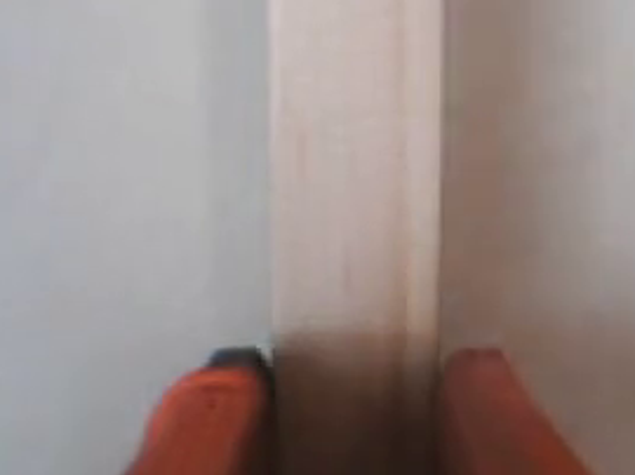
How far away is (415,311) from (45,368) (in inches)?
2.13

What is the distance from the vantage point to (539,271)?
14.4 cm

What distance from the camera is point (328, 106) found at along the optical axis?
0.11 meters

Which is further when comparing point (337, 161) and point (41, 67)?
point (41, 67)

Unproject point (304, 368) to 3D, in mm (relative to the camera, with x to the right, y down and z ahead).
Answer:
(-1, 12, 113)

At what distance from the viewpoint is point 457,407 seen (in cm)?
10.5

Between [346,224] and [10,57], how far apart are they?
5.2 cm

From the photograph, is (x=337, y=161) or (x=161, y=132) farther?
(x=161, y=132)

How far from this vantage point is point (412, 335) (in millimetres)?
112

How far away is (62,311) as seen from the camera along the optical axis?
143 millimetres

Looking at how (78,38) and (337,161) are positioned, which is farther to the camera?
(78,38)

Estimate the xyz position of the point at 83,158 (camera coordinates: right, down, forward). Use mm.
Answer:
(-28, -10, 140)

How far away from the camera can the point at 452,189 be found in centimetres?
14.2

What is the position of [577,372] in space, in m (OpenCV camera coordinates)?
(0.033, 0.017, 0.147)

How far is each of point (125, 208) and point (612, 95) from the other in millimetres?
61

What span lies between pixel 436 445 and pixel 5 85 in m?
0.07

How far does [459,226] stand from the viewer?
0.469 ft

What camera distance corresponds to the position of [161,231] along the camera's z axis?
5.59 inches

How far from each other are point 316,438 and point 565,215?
0.192ft

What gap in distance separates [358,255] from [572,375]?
4.8 centimetres

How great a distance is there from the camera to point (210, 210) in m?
0.14
